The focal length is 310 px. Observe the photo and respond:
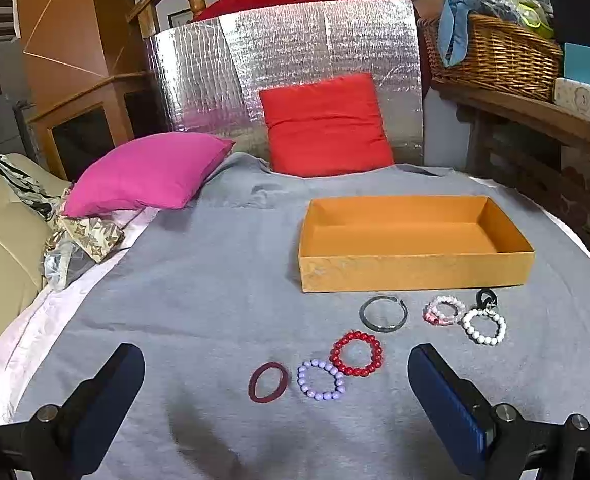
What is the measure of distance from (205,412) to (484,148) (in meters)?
1.334

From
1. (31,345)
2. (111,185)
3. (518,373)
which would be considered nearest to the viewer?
(518,373)

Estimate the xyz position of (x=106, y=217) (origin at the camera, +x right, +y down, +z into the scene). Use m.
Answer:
(-0.505, -0.066, 0.726)

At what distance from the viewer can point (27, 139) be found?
2134 millimetres

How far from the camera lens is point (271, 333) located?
40.1cm

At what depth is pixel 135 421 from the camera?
0.286 m

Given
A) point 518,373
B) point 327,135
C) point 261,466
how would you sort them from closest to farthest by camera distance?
point 261,466 → point 518,373 → point 327,135

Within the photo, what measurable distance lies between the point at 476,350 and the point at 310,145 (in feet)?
2.665

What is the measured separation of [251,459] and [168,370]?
0.554 ft

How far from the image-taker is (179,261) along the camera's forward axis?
0.584m

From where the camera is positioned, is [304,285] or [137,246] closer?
[304,285]

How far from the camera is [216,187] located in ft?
2.536

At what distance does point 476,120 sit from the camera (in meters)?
1.069

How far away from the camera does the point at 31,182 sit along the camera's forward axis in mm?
752

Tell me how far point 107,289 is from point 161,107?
0.827 metres

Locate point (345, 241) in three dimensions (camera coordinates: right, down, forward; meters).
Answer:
(0.092, 0.002, 0.560)

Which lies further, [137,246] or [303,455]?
[137,246]

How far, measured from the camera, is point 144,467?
23.6cm

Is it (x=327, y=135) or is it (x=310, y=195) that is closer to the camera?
(x=310, y=195)

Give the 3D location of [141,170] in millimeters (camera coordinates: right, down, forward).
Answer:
(-346, -161, 634)

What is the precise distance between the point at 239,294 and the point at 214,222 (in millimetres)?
273

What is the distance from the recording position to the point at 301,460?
0.818 feet

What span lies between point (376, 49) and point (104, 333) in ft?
3.887
